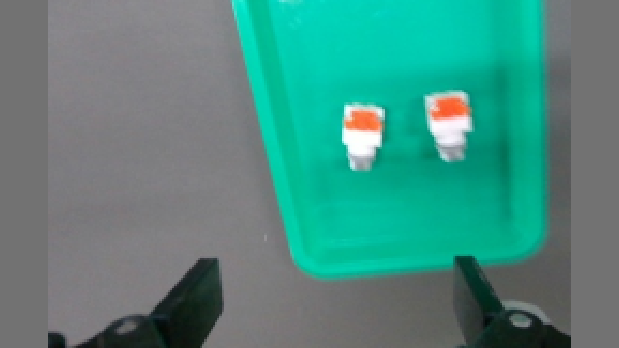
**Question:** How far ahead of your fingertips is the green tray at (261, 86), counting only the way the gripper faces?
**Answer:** roughly 21.8cm

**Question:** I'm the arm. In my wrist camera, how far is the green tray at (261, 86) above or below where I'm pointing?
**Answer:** up by 8.7cm

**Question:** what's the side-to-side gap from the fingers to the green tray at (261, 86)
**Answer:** left by 8.5cm

